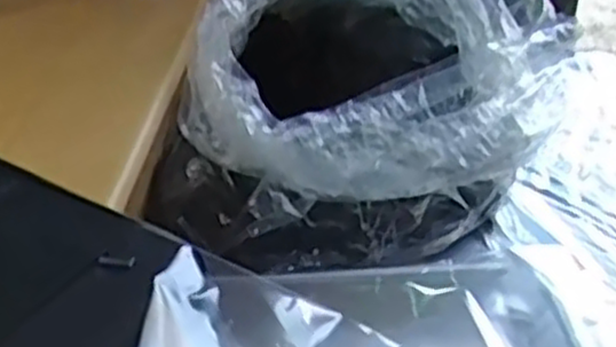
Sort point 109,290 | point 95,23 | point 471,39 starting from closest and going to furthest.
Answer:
point 109,290 < point 95,23 < point 471,39

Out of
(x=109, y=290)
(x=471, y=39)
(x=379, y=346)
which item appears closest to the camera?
(x=109, y=290)

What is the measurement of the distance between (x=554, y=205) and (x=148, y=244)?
19.74 inches

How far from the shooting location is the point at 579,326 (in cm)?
67.5

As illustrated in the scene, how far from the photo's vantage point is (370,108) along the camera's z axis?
2.182 ft

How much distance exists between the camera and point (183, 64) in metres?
0.68

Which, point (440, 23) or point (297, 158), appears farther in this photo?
point (440, 23)

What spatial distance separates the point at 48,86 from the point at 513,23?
1.417 ft

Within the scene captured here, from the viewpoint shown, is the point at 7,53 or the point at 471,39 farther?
the point at 471,39

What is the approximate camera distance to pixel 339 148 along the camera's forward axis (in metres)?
0.66

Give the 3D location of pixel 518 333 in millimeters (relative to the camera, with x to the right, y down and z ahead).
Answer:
(171, 130, 670)

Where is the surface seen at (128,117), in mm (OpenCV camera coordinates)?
(-134, -42, 622)

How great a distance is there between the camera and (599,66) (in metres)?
1.10

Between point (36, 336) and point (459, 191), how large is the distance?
16.78 inches

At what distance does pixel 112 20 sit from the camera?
0.76m

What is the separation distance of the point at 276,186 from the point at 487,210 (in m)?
0.22

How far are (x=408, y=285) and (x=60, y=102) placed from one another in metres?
0.31

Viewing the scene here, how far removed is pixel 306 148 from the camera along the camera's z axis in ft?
2.12

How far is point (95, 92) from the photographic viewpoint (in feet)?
2.15

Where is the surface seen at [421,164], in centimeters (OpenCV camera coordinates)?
(9.3, -0.7, 68.0)

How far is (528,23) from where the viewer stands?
786 millimetres

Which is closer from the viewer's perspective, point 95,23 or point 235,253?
point 235,253

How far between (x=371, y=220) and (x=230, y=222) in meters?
0.12
